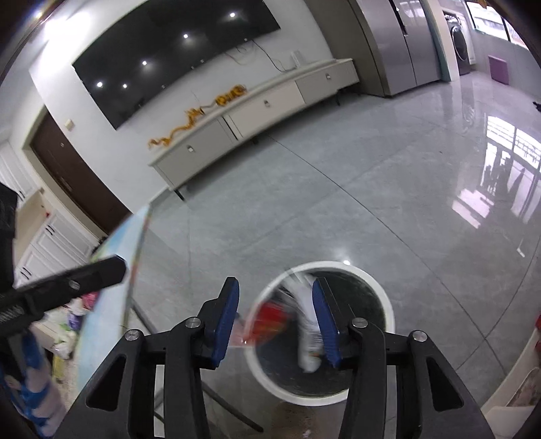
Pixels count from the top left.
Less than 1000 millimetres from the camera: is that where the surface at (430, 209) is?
yes
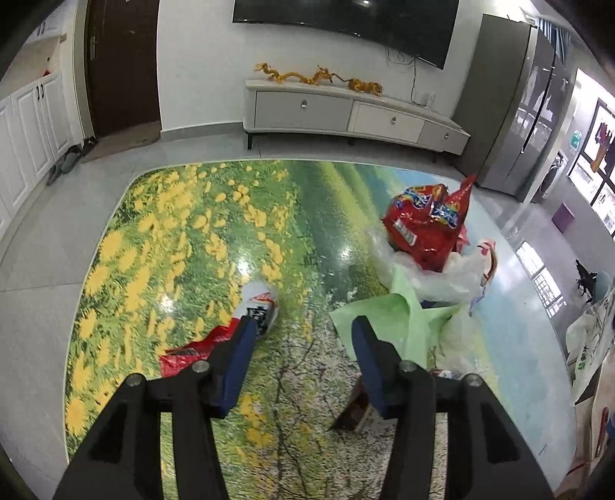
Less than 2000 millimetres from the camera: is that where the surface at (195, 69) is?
yes
